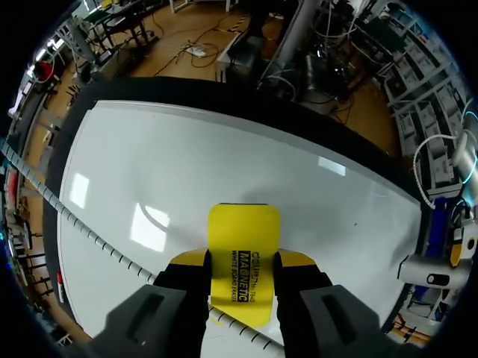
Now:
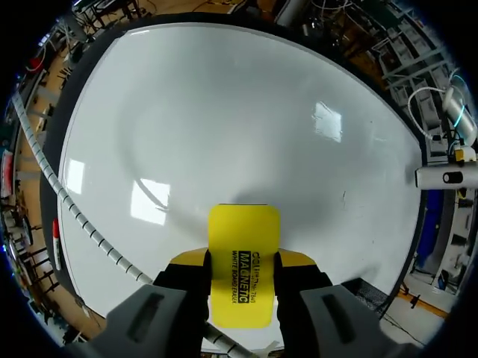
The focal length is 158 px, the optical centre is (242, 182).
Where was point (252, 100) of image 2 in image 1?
[199, 239]
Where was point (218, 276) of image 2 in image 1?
moved
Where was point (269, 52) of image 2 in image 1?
[227, 159]
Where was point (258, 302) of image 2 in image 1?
moved
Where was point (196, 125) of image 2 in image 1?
[151, 258]
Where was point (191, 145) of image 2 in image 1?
[150, 273]
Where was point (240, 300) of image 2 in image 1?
moved
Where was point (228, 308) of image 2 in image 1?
moved
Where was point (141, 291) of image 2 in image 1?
on the gripper
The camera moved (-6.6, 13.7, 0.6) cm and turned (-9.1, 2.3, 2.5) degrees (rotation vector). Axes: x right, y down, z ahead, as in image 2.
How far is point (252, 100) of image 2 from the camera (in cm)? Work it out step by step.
Same point in image 1: (199, 239)
Lens distortion: too large to triangulate
Depth by eye: about 16.8 cm
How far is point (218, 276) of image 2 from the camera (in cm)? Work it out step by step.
Same point in image 1: it moved, so can't triangulate
Depth by eye: about 9.0 cm
